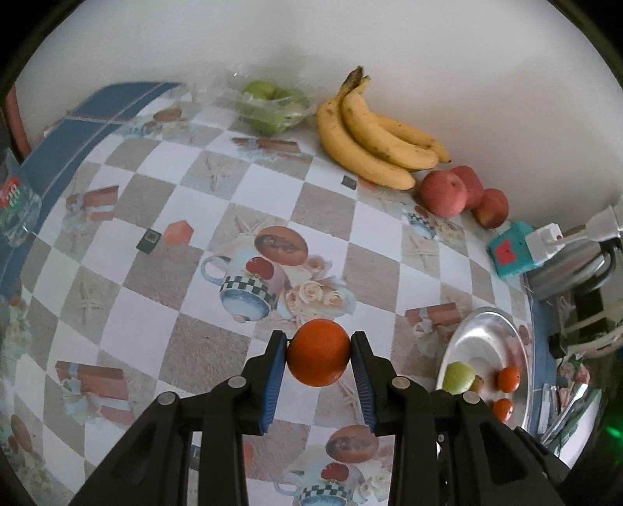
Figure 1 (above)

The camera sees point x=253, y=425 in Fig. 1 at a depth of 6.3 centimeters.
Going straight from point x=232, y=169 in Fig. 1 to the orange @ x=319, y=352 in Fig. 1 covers 22.9 centimeters.
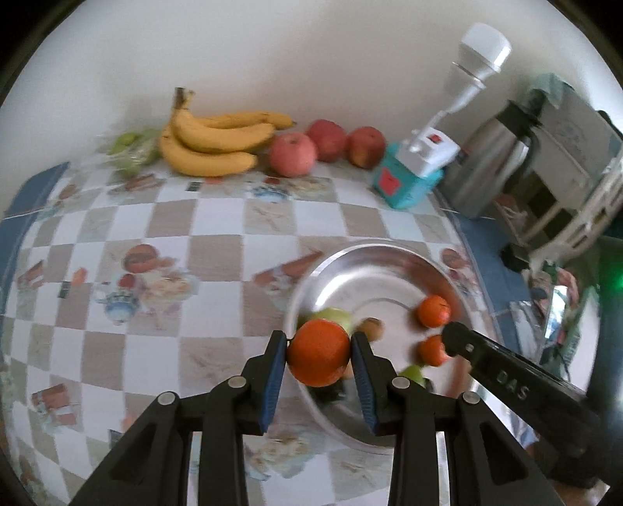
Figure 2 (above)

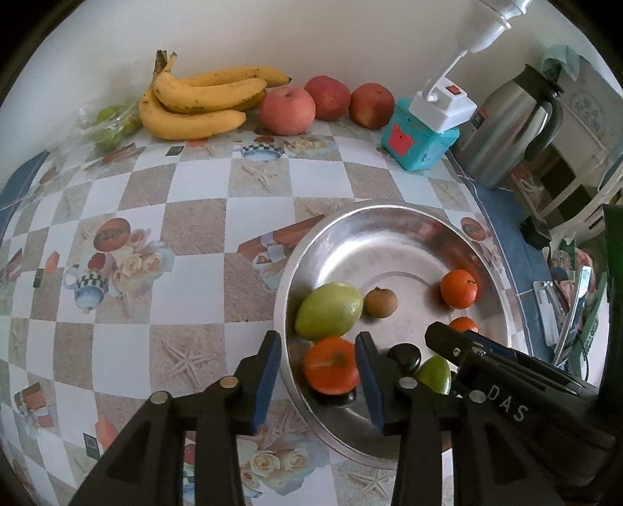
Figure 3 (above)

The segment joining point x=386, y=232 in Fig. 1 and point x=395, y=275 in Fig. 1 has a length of 5.4 centimeters.
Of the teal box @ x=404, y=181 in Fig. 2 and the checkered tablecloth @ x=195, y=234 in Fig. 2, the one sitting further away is the teal box.
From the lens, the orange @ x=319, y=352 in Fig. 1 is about 11.0 centimeters away.
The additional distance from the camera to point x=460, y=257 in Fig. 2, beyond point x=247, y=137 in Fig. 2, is 5.7 centimeters.
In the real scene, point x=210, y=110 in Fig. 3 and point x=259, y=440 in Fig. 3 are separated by 35.1 centimeters, point to point.
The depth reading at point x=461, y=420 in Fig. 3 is 5.9 centimeters.
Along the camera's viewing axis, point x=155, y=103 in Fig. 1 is 26.2 centimeters out.
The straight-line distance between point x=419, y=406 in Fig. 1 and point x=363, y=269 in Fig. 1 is 19.2 centimeters.
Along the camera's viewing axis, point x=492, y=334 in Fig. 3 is 19.7 centimeters out.
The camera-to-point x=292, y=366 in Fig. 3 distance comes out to 14.2 centimeters.
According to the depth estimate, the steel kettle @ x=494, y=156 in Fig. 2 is 31.8 centimeters from the camera.
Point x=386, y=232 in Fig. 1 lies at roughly 27.5 centimeters from the camera.
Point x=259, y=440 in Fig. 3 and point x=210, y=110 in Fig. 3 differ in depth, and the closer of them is point x=259, y=440 in Fig. 3.
